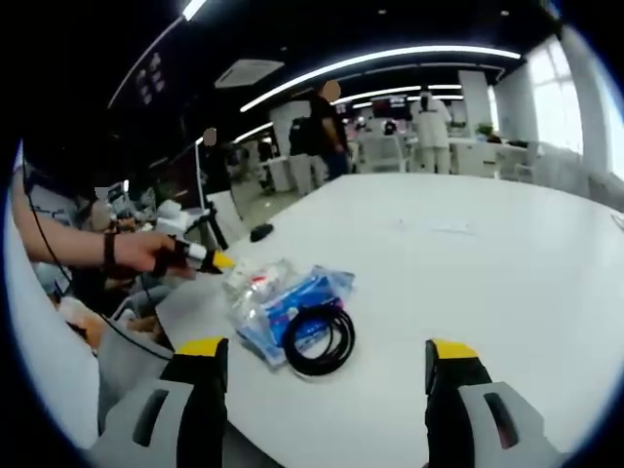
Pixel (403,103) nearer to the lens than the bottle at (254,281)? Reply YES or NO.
NO.
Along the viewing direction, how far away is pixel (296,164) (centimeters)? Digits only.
338.4
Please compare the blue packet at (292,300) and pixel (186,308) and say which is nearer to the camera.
blue packet at (292,300)
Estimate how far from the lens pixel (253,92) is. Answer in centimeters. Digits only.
358.4
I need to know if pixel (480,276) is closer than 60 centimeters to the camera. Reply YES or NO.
YES.
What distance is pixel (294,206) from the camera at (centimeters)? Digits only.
90.0
